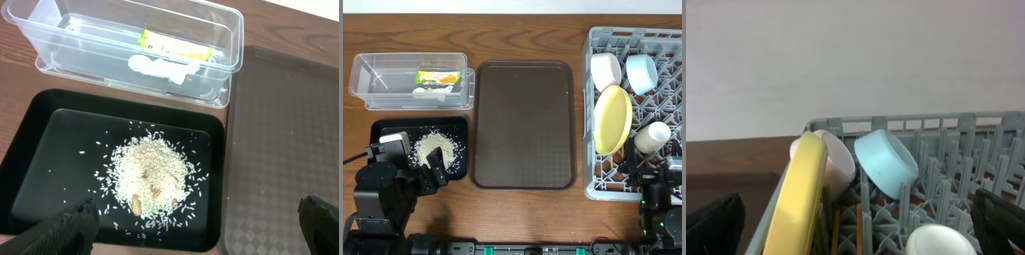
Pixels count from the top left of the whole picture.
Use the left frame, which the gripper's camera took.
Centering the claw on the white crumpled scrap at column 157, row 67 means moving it 5.9 centimeters to the left and 0.3 centimeters up.
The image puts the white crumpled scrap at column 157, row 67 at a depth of 33.7 centimeters.
